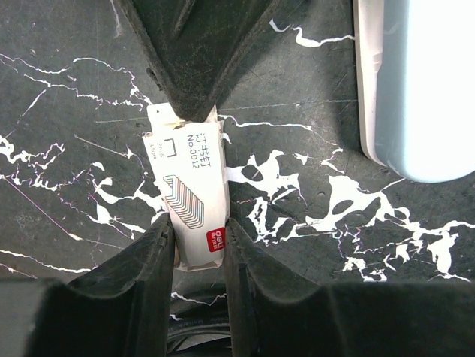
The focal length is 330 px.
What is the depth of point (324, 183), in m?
0.143
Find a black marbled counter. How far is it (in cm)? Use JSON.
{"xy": [5, 90], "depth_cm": 14.8}
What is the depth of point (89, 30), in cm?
13.8
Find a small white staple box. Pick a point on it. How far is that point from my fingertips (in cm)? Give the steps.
Where the fingertips would meet: at (198, 222), depth ≈ 14.9 cm
Small white staple box: at (192, 184), depth ≈ 12.5 cm
Ahead = object depth - fingertip depth = 12.5 - 14.9 = -2.4 cm
Right of the fingertips ≈ -0.2 cm
Down from the fingertips ≈ -1.7 cm
Distance = √(ahead² + right² + down²) = √((-2.4)² + (-0.2)² + (-1.7)²) = 2.9 cm
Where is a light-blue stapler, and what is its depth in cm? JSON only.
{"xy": [432, 83], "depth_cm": 9.3}
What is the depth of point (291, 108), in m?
0.137
